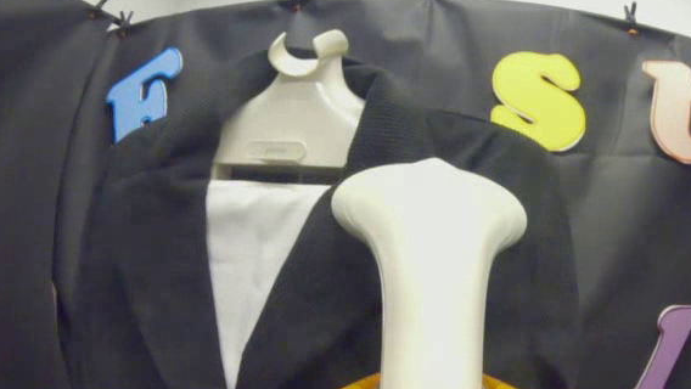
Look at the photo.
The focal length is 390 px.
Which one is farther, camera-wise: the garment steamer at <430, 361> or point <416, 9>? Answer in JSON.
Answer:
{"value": "point <416, 9>"}
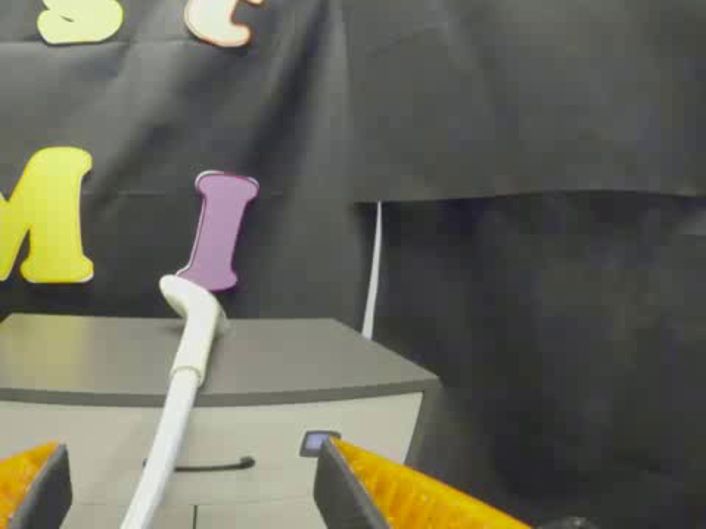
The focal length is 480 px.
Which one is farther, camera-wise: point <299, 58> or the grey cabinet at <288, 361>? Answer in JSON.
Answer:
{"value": "point <299, 58>"}
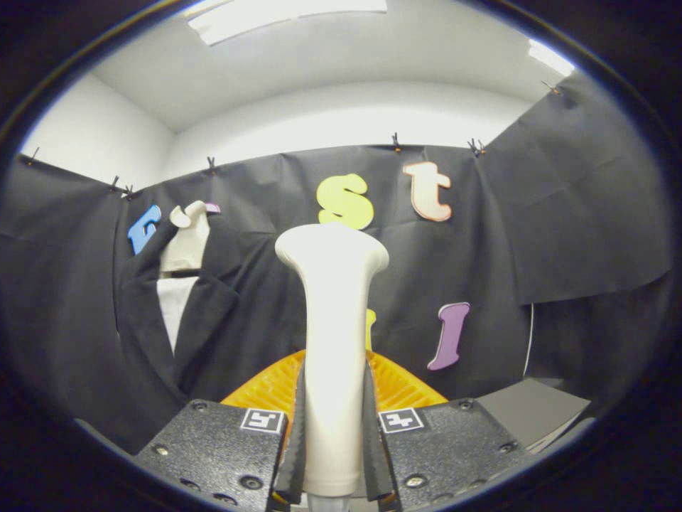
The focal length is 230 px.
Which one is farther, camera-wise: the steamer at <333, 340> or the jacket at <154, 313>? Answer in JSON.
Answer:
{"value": "jacket"}
